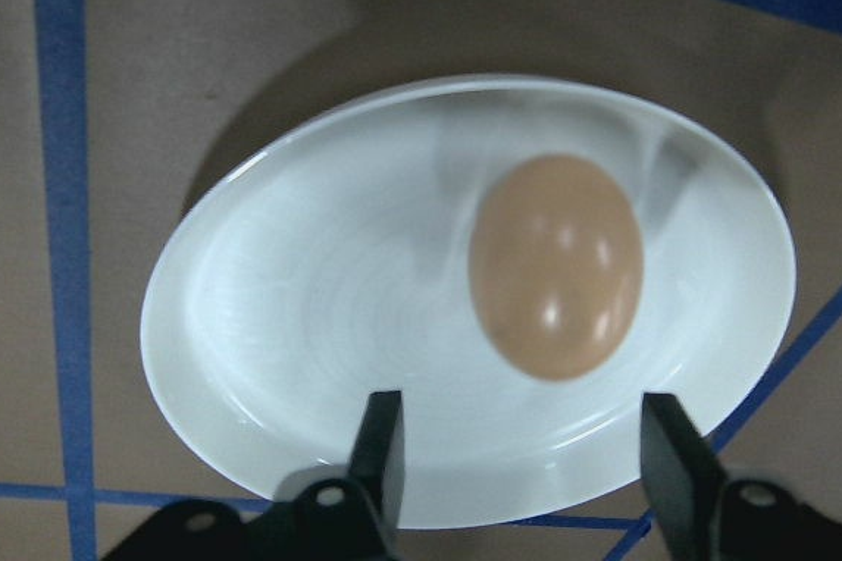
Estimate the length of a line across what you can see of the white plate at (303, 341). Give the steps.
True size ≈ 18.0 cm
Edge pixels: (141, 343), (796, 261)
Size in the image = √((796 - 141)² + (343 - 261)²) = 660 px
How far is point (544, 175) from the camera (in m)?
0.18
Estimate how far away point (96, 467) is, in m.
0.25
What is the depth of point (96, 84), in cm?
15.8
